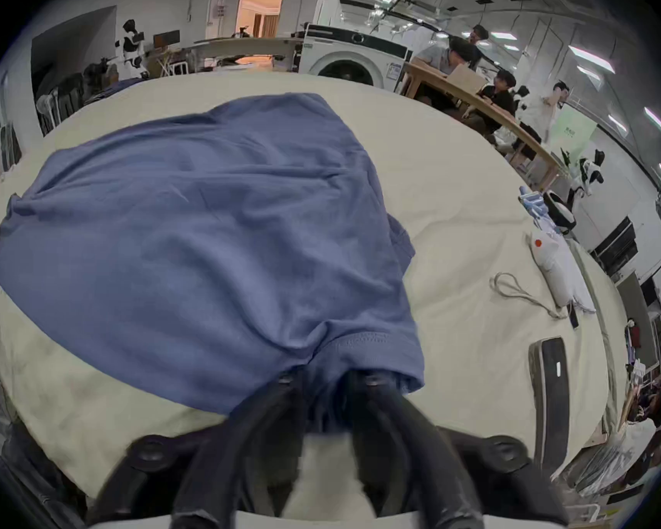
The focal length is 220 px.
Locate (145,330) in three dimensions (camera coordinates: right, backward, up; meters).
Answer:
(-0.094, -0.082, -0.033)

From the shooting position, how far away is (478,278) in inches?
7.00

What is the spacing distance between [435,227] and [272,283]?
0.558 ft

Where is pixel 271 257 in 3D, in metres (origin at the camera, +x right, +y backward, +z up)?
(-0.033, -0.120, 0.004)

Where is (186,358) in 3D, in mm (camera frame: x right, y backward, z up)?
(-69, -83, -44)

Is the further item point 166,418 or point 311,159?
point 311,159

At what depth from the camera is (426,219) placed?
0.678 feet

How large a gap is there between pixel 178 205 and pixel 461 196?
32.5 centimetres

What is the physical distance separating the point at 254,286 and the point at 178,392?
0.247 feet

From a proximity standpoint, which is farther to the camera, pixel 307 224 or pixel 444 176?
pixel 444 176

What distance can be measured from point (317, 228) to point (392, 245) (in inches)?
2.27

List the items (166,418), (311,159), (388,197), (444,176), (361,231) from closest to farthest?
(166,418)
(361,231)
(311,159)
(388,197)
(444,176)

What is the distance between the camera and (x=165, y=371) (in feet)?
0.277

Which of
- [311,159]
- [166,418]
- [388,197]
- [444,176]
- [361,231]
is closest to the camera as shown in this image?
[166,418]

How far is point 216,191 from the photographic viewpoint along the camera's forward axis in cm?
13.4

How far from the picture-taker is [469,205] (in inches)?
10.10

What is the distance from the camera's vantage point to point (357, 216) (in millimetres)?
149

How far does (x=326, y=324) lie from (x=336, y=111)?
40.4 centimetres

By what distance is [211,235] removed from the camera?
0.387 feet

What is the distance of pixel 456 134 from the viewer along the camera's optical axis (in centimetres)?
53.3

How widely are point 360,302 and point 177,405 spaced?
0.120 meters

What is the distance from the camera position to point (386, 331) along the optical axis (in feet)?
0.360

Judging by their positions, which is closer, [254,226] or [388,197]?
[254,226]
